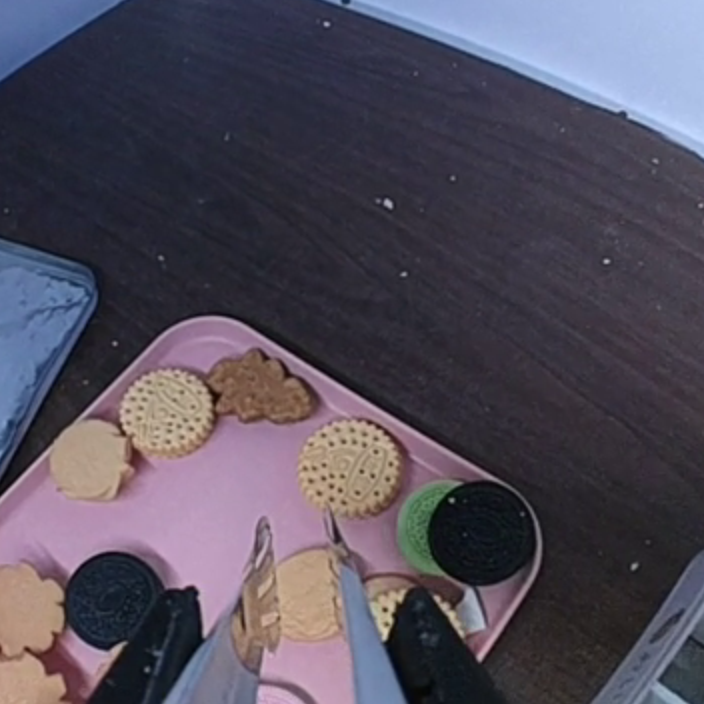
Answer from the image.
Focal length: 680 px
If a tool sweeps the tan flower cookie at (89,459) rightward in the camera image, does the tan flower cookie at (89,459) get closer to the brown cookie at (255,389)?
yes
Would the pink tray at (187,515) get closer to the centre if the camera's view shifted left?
yes
